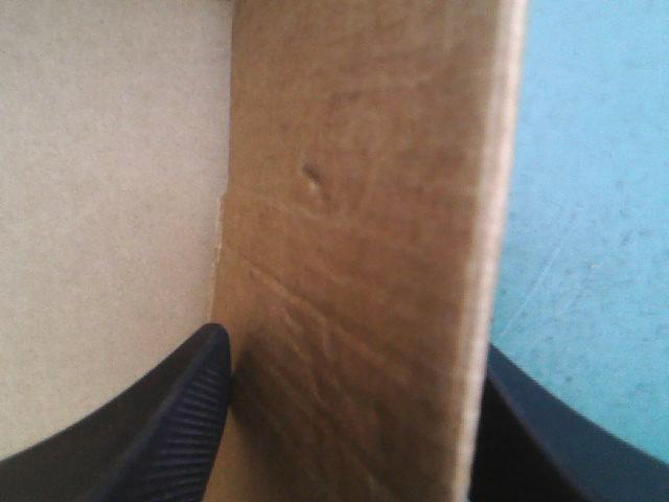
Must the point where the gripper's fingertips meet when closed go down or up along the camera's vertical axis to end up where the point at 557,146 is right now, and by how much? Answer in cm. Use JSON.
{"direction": "up", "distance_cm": 5.6}

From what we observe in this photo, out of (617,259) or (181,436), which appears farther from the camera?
(617,259)

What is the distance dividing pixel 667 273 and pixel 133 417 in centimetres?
15.0

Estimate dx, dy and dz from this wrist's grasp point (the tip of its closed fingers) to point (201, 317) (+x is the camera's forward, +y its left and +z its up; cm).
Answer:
(3.2, 4.1, 0.5)

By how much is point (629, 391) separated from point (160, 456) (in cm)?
14.3

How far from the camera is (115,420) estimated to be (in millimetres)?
78

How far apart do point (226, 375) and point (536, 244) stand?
0.098 meters

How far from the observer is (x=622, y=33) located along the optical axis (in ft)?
0.484

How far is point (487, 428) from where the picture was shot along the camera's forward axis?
0.093 metres

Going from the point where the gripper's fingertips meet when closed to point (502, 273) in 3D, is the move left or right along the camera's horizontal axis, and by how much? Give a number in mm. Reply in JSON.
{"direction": "right", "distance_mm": 50}

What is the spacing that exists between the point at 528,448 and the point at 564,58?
115mm

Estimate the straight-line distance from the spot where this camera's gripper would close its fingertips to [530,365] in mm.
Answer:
72

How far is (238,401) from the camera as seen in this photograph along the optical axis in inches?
5.12

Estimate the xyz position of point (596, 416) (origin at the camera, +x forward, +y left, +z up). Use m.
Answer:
(0.161, -0.081, -0.059)

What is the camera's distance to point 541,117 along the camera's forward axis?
0.152 m

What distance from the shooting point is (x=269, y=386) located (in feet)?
0.376

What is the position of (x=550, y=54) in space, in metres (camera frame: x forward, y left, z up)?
(0.150, -0.062, 0.049)

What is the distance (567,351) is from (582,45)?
0.297 feet

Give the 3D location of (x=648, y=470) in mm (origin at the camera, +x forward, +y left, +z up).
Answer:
(67, -41, -32)

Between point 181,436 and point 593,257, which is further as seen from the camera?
point 593,257

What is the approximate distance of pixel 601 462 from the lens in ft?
0.227

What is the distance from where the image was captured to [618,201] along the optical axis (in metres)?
0.153

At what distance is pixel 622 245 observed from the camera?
154mm

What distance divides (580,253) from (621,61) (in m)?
0.056

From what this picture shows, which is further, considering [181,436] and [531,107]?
[531,107]
